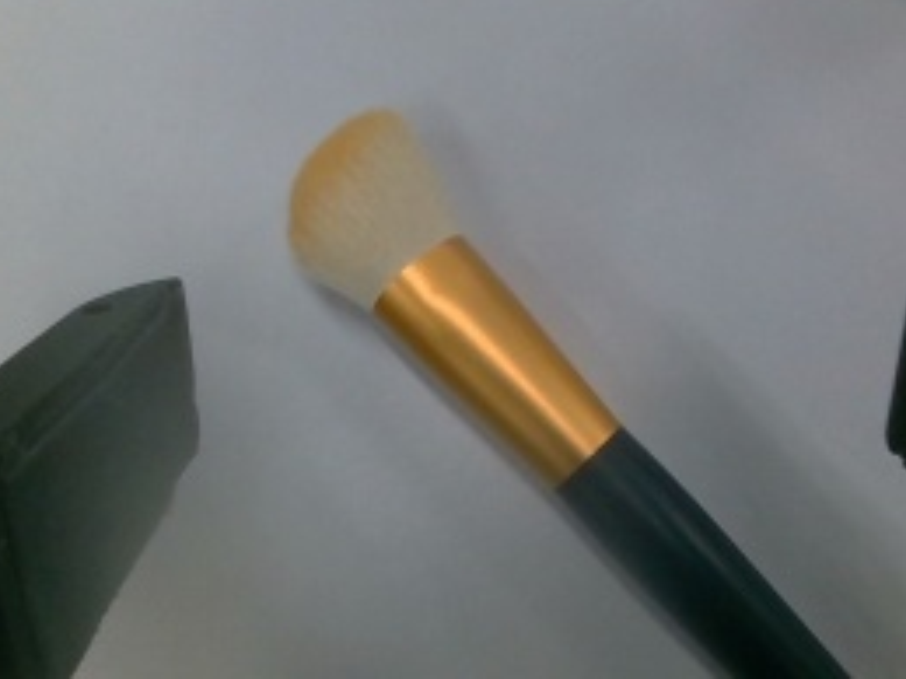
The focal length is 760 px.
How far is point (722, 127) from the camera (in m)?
0.154
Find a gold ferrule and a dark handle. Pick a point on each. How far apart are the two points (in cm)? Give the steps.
Gold ferrule: at (449, 306), depth ≈ 13.7 cm
Dark handle: at (648, 523), depth ≈ 12.6 cm
Gap across the image ≈ 4.9 cm
Depth gap = 13.7 - 12.6 = 1.1 cm
Total distance = √(gap across the image² + depth gap²) = √(4.9² + 1.1²) = 5.0 cm
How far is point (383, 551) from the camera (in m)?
0.144
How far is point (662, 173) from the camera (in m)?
0.154
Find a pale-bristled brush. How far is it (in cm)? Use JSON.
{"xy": [383, 250], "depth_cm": 13.9}
